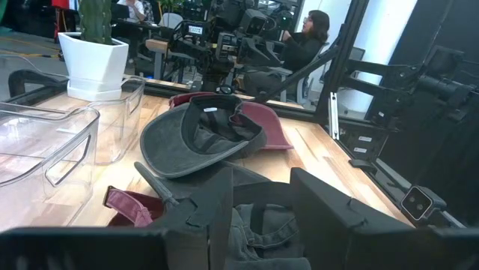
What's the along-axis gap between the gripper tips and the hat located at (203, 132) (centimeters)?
36.4 centimetres forward.
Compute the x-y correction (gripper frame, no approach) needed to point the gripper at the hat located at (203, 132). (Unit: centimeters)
Go 8.6 centimetres to the left and 10.1 centimetres down.
